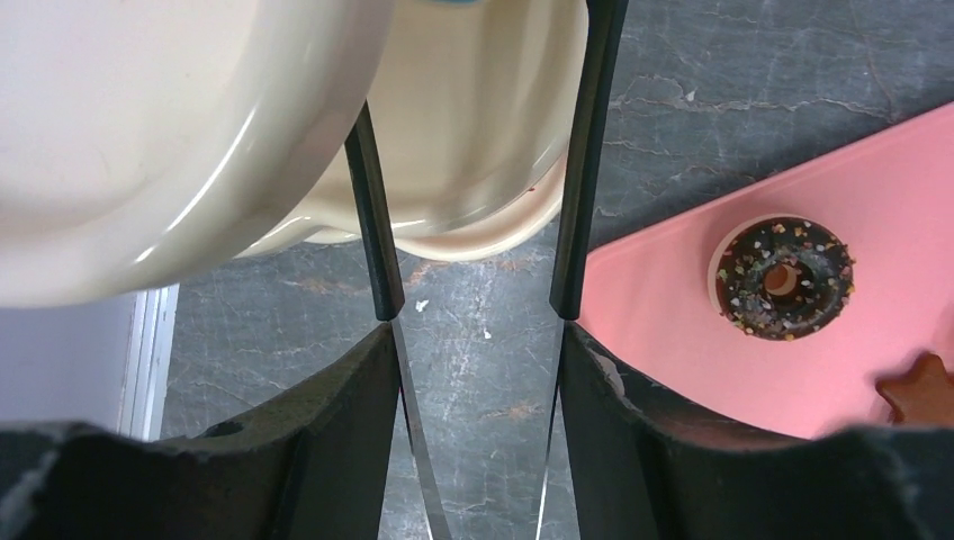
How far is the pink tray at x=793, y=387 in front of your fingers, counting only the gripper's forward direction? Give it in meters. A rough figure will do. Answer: 0.05 meters
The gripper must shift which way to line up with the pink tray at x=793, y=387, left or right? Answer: right
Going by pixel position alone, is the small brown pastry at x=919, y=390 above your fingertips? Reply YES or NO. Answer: NO
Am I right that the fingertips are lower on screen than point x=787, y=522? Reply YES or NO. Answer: NO
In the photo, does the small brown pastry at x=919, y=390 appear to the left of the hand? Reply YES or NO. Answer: NO
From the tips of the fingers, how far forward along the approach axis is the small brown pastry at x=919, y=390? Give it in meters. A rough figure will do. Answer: 0.03 meters
